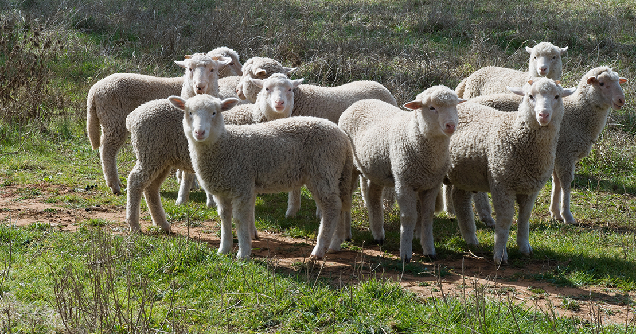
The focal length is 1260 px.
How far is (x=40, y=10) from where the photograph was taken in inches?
1104

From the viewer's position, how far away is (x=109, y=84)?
50.8 feet

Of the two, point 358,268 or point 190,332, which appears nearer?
point 190,332

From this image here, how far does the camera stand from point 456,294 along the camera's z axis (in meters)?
8.98

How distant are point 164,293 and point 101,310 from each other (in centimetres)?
184

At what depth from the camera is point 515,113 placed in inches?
467

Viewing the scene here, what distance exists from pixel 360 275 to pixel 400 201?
4.79 feet

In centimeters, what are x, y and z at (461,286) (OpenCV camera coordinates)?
(113, 93, 990)

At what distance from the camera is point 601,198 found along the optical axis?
52.5 feet

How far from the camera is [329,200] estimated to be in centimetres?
1131

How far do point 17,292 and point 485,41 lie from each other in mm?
18803

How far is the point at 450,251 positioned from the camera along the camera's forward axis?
40.2 feet

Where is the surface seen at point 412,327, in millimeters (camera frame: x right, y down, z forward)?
(619, 1058, 8295)

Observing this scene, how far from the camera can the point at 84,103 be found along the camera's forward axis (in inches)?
816

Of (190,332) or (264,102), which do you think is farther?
(264,102)

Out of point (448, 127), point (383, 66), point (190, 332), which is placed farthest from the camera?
point (383, 66)

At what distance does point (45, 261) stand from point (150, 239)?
4.95ft

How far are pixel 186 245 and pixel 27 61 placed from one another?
40.4 feet

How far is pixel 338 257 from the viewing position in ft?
38.7

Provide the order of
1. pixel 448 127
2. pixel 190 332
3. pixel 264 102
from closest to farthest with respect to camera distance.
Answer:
pixel 190 332 < pixel 448 127 < pixel 264 102

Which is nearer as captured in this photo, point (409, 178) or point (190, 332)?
point (190, 332)

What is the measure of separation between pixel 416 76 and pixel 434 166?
11582 millimetres

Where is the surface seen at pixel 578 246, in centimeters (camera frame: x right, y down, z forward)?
(255, 78, 1232)
